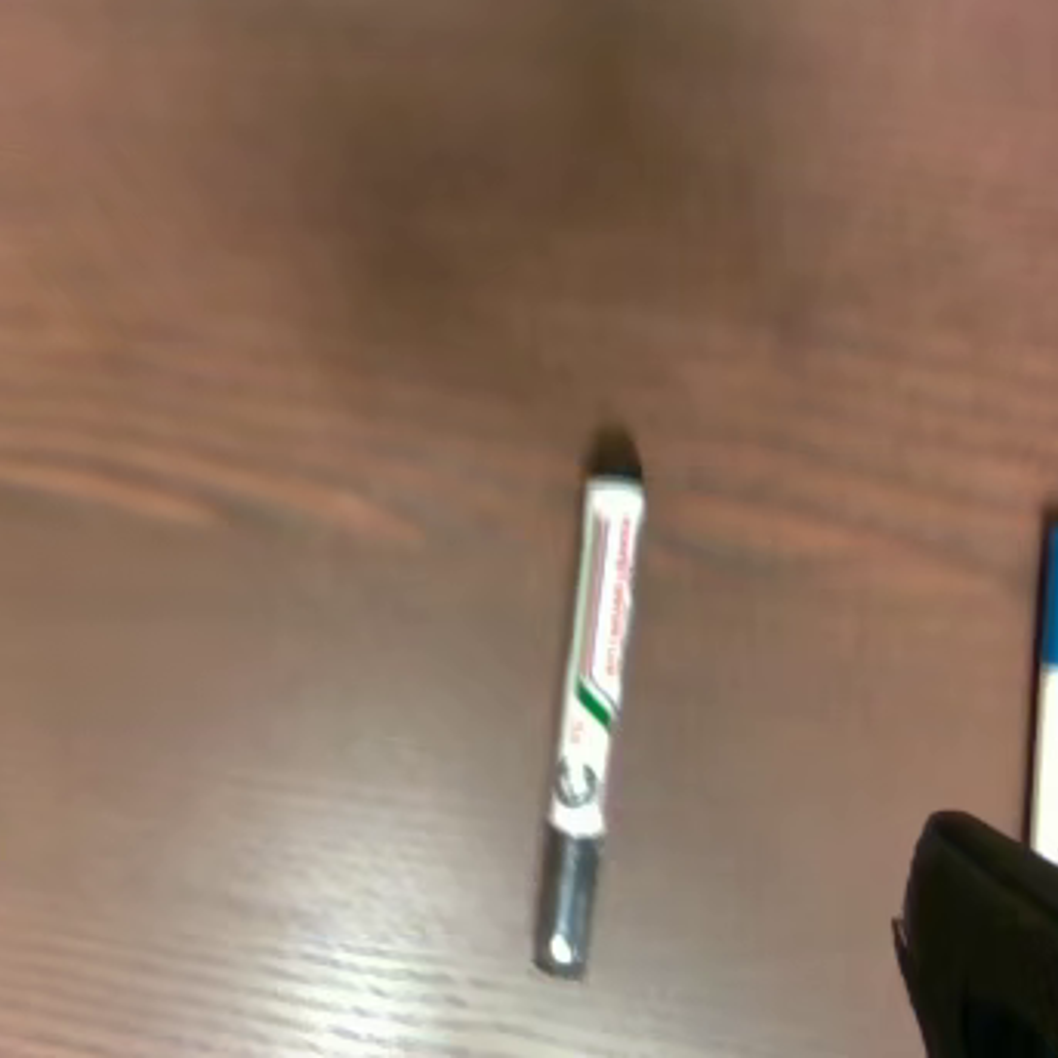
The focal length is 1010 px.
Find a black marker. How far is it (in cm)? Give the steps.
Pixel: (615, 491)
Edge pixels: (561, 976), (621, 436)
Size in the image = √((621 − 561)² + (976 − 436)²) = 543 px
True size ≈ 15.0 cm
Distance = focal length × true size ÷ size in the image = 1010 × 15.0 ÷ 543 = 27.9 cm
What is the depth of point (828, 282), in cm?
28.8
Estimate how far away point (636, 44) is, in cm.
29.6
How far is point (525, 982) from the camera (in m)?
0.280
